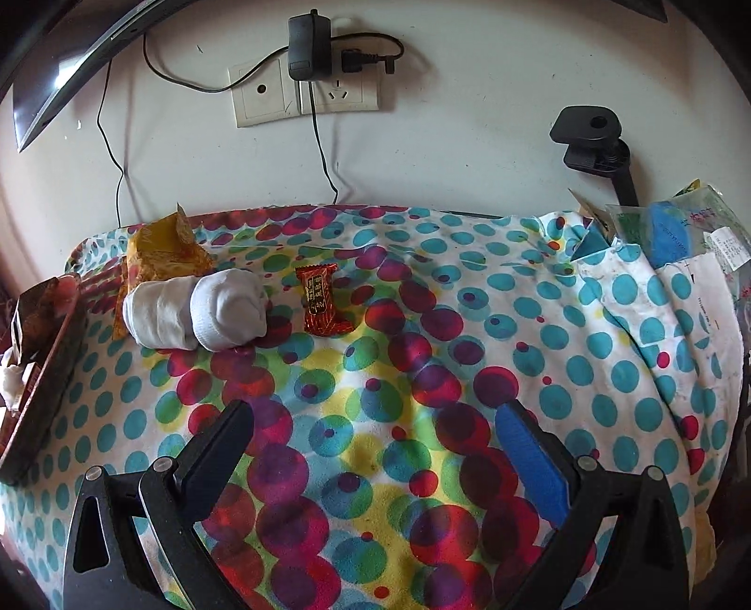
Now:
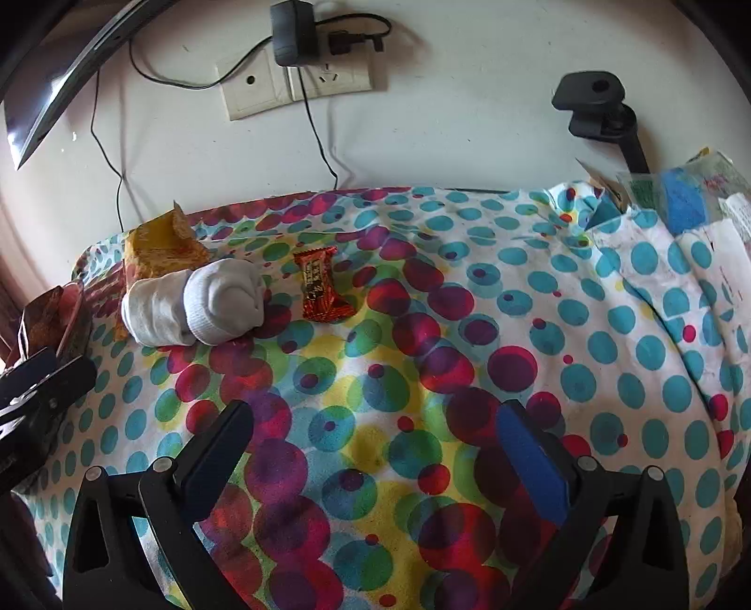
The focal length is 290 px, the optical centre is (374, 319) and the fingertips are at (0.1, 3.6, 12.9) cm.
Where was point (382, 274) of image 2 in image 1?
[379, 294]
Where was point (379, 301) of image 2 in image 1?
[376, 320]
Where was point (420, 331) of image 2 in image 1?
[414, 349]
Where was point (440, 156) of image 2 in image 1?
[439, 179]
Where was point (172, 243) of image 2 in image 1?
[175, 247]
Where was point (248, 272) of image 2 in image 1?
[253, 283]
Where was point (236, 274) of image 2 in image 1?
[243, 286]
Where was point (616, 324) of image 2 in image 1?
[594, 350]
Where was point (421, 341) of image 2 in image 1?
[414, 359]
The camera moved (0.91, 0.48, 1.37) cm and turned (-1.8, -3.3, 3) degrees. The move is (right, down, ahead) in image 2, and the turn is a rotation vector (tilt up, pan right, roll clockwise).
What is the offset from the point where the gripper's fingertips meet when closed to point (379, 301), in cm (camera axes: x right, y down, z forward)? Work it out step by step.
Same point in image 1: (376, 320)
Lens distortion: small
With the camera's turn undone = (376, 320) rotated by (1.8, 3.3, -3) degrees = (393, 310)
Parallax in x = 393 - 379 = 14 px
Pixels from centre = 393 - 374 = 19 px
Depth = (focal length * move right - pixels from centre * move ahead) / parallax = (290 * 0.91 - 19 * 1.37) / 14 = (263.9 - 26.03) / 14 = 237.87 / 14 = 17.0 cm
Right of the camera = (x - centre x) * depth / focal length = (379 - 374) * 17.0 / 290 = 0.3 cm
Down from the camera = (y - centre y) * depth / focal length = (301 - 319) * 17.0 / 290 = -1.1 cm
Offset = (right, down, depth) - fingertips = (0.3, -1.1, 17.0) - (0.1, 3.6, 12.9) = (0.2, -4.7, 4.1) cm
Between the fingers? no
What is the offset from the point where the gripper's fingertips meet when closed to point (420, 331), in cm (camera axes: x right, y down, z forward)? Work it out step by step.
Same point in image 1: (414, 349)
Lens distortion: small
With the camera's turn undone = (414, 349) rotated by (1.8, 3.3, -3) degrees = (432, 337)
Parallax in x = 432 - 420 = 12 px
Pixels from centre = 432 - 374 = 58 px
Depth = (focal length * move right - pixels from centre * move ahead) / parallax = (290 * 0.91 - 58 * 1.37) / 12 = (263.9 - 79.46) / 12 = 184.44 / 12 = 15.4 cm
Right of the camera = (x - centre x) * depth / focal length = (420 - 374) * 15.4 / 290 = 2.4 cm
Down from the camera = (y - centre y) * depth / focal length = (331 - 319) * 15.4 / 290 = 0.6 cm
Offset = (right, down, depth) - fingertips = (2.4, 0.6, 15.4) - (0.1, 3.6, 12.9) = (2.3, -3.0, 2.5) cm
Between the fingers? no
